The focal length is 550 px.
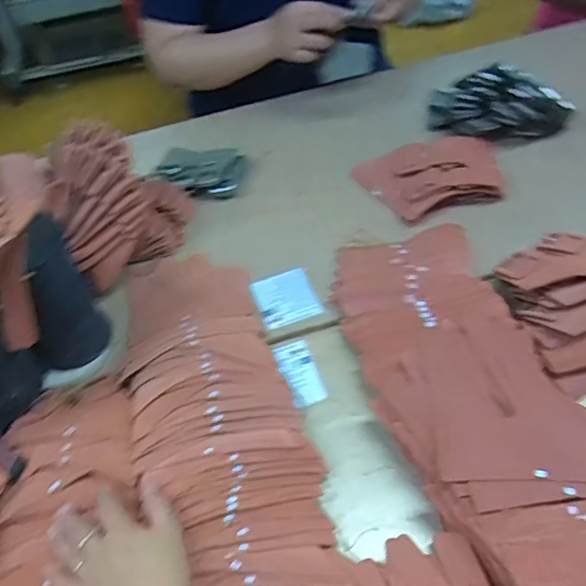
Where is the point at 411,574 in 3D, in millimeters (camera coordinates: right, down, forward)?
(105, 249, 486)

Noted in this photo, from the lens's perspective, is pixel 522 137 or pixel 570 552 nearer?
pixel 570 552

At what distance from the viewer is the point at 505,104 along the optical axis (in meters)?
0.81

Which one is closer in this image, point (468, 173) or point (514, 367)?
point (514, 367)

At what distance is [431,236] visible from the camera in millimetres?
741

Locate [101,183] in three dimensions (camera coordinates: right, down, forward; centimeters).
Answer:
(-23.8, -13.6, 68.3)

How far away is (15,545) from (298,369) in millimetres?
328

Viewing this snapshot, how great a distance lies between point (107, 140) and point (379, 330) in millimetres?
428

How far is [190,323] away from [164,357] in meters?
0.05

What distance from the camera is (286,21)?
814mm

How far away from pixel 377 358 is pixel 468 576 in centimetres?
22.3

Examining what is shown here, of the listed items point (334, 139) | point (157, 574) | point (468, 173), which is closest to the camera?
point (157, 574)

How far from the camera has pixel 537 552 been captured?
0.44 metres

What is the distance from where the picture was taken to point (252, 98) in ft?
3.25

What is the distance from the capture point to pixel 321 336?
2.197 ft

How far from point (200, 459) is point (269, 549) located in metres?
0.11

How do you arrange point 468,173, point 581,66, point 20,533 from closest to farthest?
point 20,533
point 468,173
point 581,66

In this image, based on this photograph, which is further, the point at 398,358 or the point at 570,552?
the point at 398,358

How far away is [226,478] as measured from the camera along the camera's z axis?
523mm

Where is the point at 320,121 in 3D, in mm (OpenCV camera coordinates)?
(47, -291, 936)

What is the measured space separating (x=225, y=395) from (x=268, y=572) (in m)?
0.18

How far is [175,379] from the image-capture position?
592mm

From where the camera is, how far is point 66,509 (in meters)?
0.51
